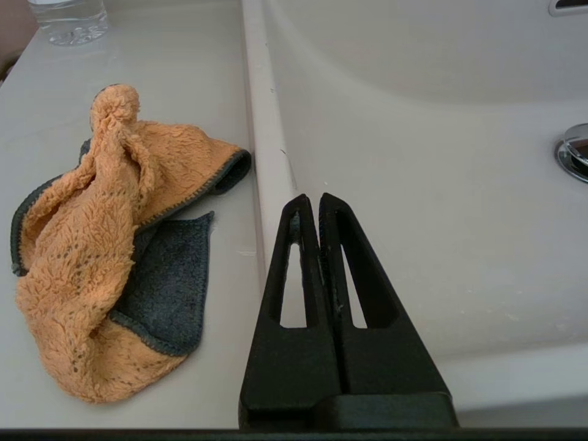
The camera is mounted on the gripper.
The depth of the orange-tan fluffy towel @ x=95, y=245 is 6.9 inches.
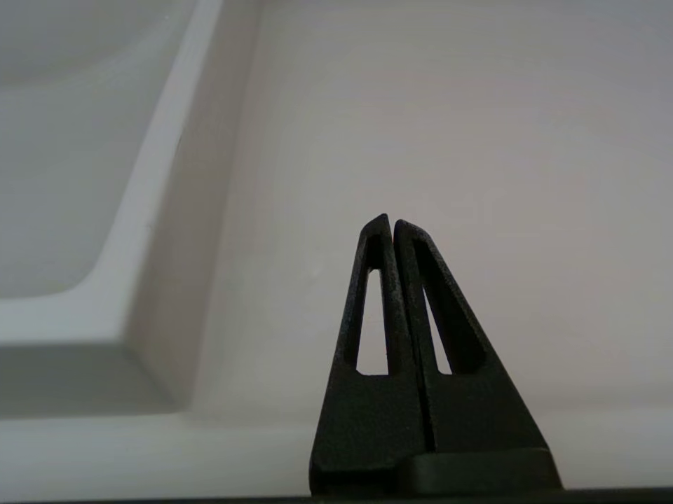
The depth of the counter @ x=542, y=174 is 10.5 inches.
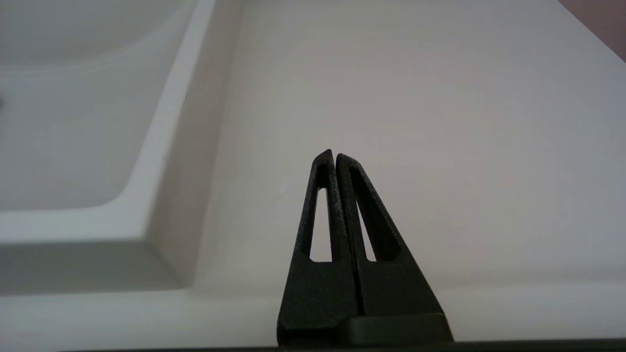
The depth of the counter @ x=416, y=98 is 11.5 inches.
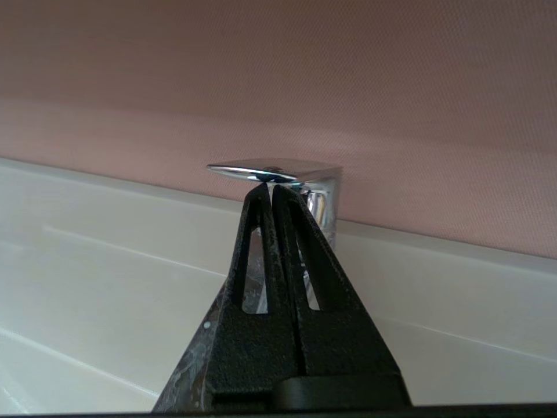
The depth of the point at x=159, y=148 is 11.1 inches.
